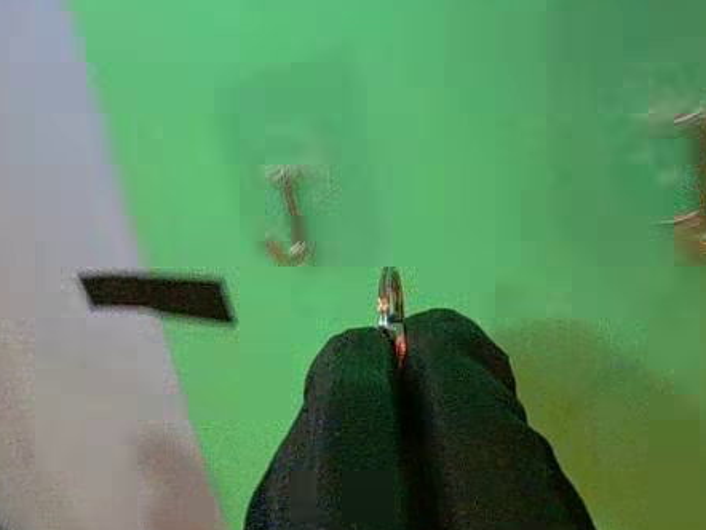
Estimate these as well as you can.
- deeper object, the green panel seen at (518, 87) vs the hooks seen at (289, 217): the hooks
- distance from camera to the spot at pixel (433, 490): 63 millimeters
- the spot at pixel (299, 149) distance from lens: 161 millimeters
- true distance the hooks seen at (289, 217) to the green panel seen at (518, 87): 72 millimeters
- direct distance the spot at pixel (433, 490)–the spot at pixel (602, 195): 73 millimeters
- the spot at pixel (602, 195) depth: 116 millimeters
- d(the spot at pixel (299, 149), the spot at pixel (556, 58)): 68 millimeters
